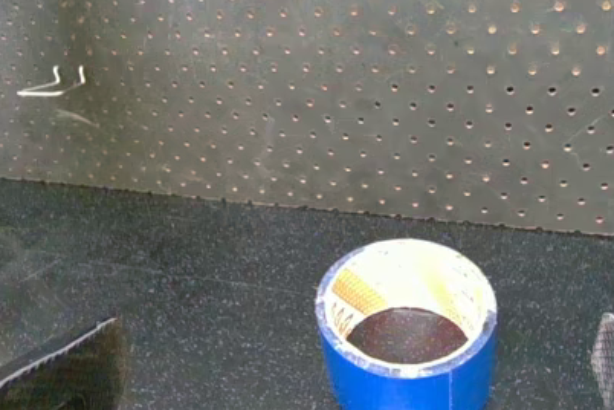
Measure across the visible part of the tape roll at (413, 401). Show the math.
True size ≈ 8.1 cm
Edge pixels: (323, 338), (495, 338)
Size in pixels = 495 − 323 = 172 px
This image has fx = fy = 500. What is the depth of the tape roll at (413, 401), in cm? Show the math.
Distance from the camera = focal length × true size / size in pixels = 500 × 8.1 / 172 = 23.5 cm
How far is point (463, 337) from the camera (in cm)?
28.8
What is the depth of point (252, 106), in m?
0.392
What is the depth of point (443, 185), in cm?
37.4
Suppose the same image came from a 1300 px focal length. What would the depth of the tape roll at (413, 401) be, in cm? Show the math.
Distance from the camera = focal length × true size / size in pixels = 1300 × 8.1 / 172 = 61.2 cm
